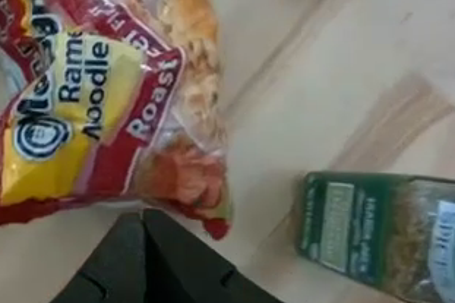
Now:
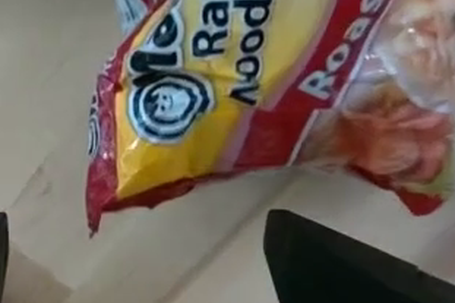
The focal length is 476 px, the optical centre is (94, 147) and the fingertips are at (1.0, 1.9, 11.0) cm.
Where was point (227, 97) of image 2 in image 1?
[81, 132]
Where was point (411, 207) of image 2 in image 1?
[211, 232]
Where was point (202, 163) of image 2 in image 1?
[64, 182]
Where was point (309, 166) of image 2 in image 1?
[138, 193]
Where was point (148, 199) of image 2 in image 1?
[24, 214]
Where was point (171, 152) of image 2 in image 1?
[42, 169]
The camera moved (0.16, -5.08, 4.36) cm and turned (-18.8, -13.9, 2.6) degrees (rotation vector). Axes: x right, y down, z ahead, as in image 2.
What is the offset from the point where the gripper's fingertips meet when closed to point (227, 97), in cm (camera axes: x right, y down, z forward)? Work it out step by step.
Same point in image 1: (81, 132)
Lens distortion: small
Corrected for the turn = (81, 132) rotated by (18.8, 13.9, -2.6) degrees = (198, -37)
Disparity in y = -37 - 97 = -134 px
Pixels from centre = -37 - 147 = -184 px
Depth = (focal length * move down - pixels from centre * move ahead) / disparity = (476 * (-5.08) - (-184) * 4.36) / (-134) = (-2418.08 - (-802.24)) / (-134) = -1615.84 / (-134) = 12.1 cm
Right of the camera = (x - centre x) * depth / focal length = (227 - 94) * 12.1 / 476 = 3.4 cm
Down from the camera = (y - centre y) * depth / focal length = (97 - 147) * 12.1 / 476 = -1.3 cm
Offset = (right, down, depth) - fingertips = (3.4, -1.3, 12.1) - (1.0, 1.9, 11.0) = (2.4, -3.2, 1.1) cm
Between the fingers? no
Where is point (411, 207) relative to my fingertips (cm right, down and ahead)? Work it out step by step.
Same point in image 1: (211, 232)
Lens distortion: small
Corrected for the turn = (211, 232) rotated by (18.8, 13.9, -2.6) degrees = (345, 65)
Disparity in y = 65 - 207 = -142 px
Pixels from centre = 65 - 147 = -82 px
Depth = (focal length * move down - pixels from centre * move ahead) / disparity = (476 * (-5.08) - (-82) * 4.36) / (-142) = (-2418.08 - (-357.52)) / (-142) = -2060.56 / (-142) = 14.5 cm
Right of the camera = (x - centre x) * depth / focal length = (411 - 94) * 14.5 / 476 = 9.7 cm
Down from the camera = (y - centre y) * depth / focal length = (207 - 147) * 14.5 / 476 = 1.8 cm
Offset = (right, down, depth) - fingertips = (9.7, 1.8, 14.5) - (1.0, 1.9, 11.0) = (8.7, -0.1, 3.5) cm
Between the fingers? no
